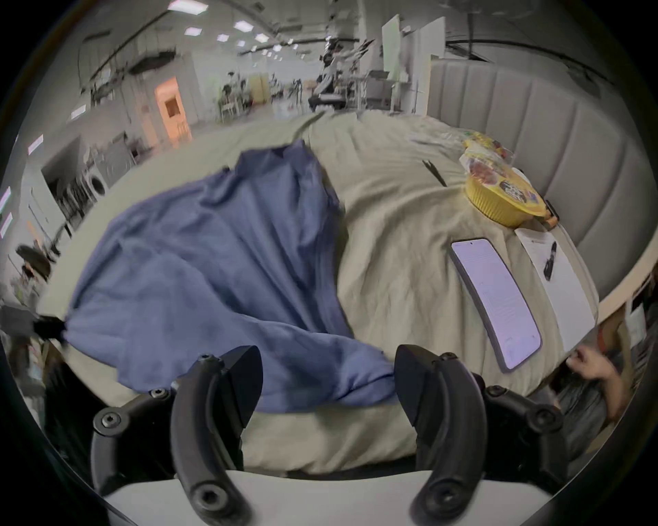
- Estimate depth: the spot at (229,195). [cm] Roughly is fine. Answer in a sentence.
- Relative to the camera, the spot at (229,195) sits at a depth of 30 centimeters.
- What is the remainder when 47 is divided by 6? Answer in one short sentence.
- The remainder is 5.
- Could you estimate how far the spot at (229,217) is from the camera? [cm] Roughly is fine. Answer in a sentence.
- The distance from the camera to the spot at (229,217) comes out to 27 centimeters.
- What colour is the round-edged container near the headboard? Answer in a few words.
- It is yellow.
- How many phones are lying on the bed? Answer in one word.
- One
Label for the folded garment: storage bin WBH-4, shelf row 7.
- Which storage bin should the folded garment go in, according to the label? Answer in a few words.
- Storage bin WBH-4
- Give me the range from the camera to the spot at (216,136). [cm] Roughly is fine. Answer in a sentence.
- The z-distance from the camera to the spot at (216,136) is 70 centimeters.
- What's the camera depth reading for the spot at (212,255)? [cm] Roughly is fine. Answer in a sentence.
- Along the camera's viewing axis, the spot at (212,255) is 22 centimeters out.
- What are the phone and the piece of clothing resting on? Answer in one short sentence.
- They are resting on a bed with a wrinkled sheet.
